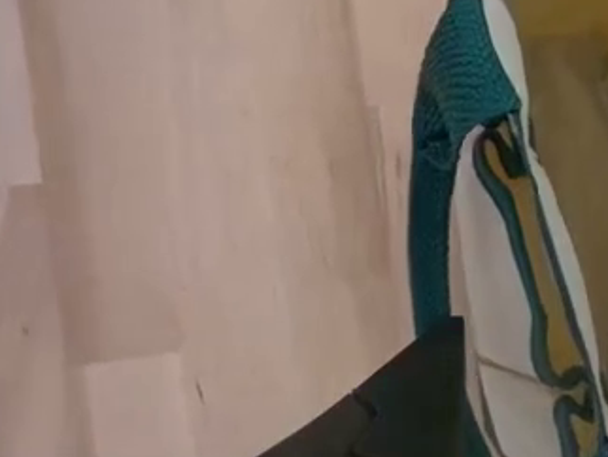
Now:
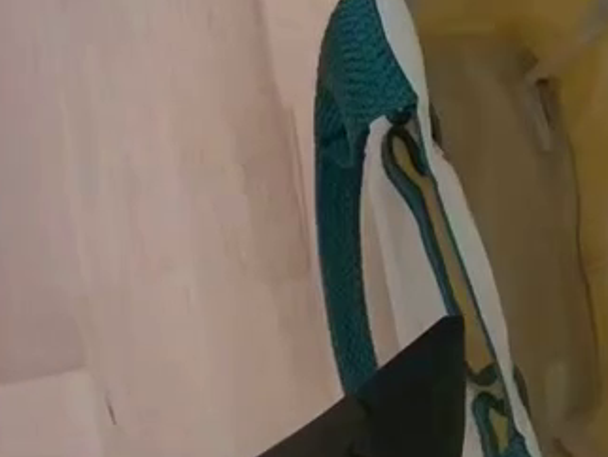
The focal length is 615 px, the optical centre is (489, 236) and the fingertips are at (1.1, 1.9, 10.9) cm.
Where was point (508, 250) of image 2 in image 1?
[594, 254]
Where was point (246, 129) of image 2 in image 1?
[333, 128]
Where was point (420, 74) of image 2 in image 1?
[521, 78]
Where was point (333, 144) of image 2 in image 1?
[430, 146]
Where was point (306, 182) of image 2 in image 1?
[394, 181]
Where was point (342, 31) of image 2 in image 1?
[450, 36]
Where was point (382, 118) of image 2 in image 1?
[480, 121]
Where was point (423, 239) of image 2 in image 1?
[511, 241]
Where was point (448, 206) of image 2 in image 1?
[546, 210]
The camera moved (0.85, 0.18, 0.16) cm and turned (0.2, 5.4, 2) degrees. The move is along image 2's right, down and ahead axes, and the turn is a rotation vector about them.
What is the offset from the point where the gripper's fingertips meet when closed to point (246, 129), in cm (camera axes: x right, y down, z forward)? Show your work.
In image 1: (333, 128)
Lens distortion: small, but the shift is too small to rely on once the turn is undone
Depth by eye ≈ 25.8 cm
Right of the camera = (x − centre x) × depth / focal length = (246 − 489) × 25.8 / 615 = -10.2 cm
Down from the camera = (y − centre y) × depth / focal length = (129 − 236) × 25.8 / 615 = -4.5 cm
From the fingertips = (right, down, depth) − fingertips = (-10.2, -4.5, 25.8) − (1.1, 1.9, 10.9) = (-11.3, -6.4, 14.9) cm
Between the fingers? no
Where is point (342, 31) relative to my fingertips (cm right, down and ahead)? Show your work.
In image 1: (450, 36)
Lens distortion: small
Without the rotation = (450, 36) rotated by (-0.2, -5.4, -2) degrees = (384, 39)
Shift in x = 384 − 342 = 42 px
Pixels from centre = 384 − 489 = -105 px
Depth = (focal length × move right − pixels from centre × move ahead) / shift = (615 × 0.85 − (-105) × 0.16) / 42 = (522.75 − (-16.8)) / 42 = 539.55 / 42 = 12.8 cm
Right of the camera = (x − centre x) × depth / focal length = (342 − 489) × 12.8 / 615 = -3.1 cm
Down from the camera = (y − centre y) × depth / focal length = (31 − 236) × 12.8 / 615 = -4.3 cm
From the fingertips = (right, down, depth) − fingertips = (-3.1, -4.3, 12.8) − (1.1, 1.9, 10.9) = (-4.2, -6.2, 1.9) cm
Between the fingers? no
